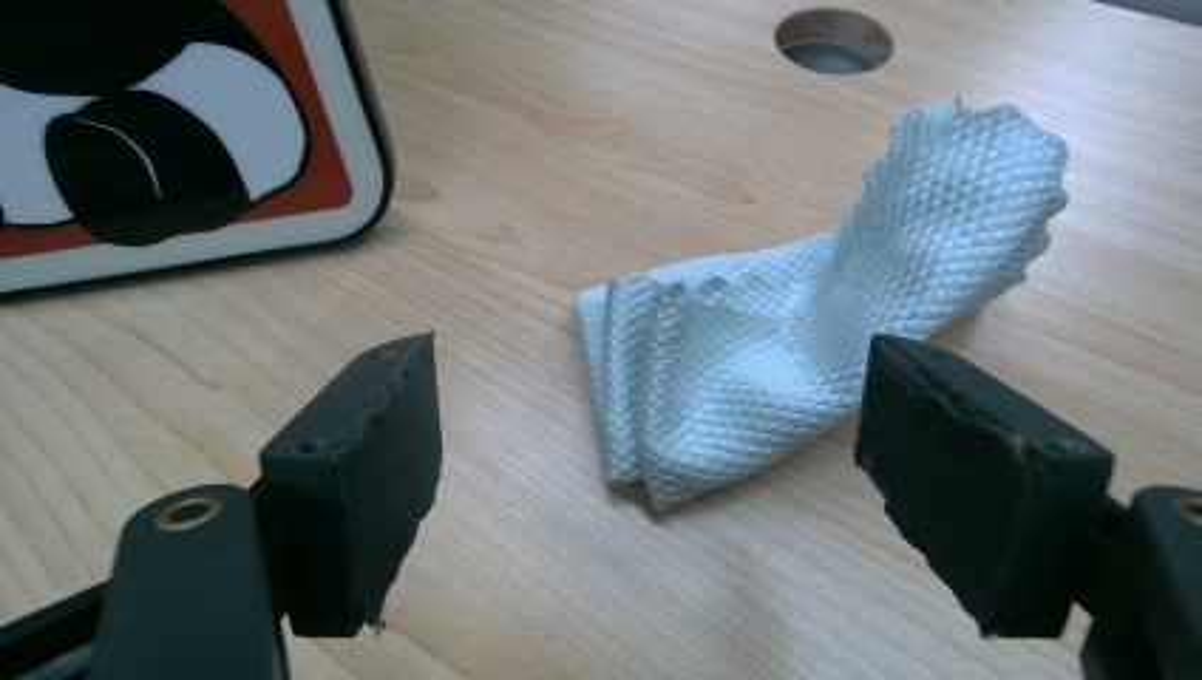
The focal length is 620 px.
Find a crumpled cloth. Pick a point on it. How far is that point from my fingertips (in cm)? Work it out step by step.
Where the fingertips would meet: at (647, 376), depth: about 11.2 cm
Crumpled cloth: at (795, 341), depth: about 16.1 cm
Forward = object depth - fingertip depth = 16.1 - 11.2 = 4.9 cm
Right of the fingertips: about 4.3 cm
Down from the fingertips: about -0.6 cm
Total distance = sqrt(forward^2 + right^2 + down^2) = sqrt(4.9^2 + 4.3^2 + (-0.6)^2) = 6.5 cm
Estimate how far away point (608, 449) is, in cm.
15.2
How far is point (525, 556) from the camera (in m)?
0.151
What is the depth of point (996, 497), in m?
0.065
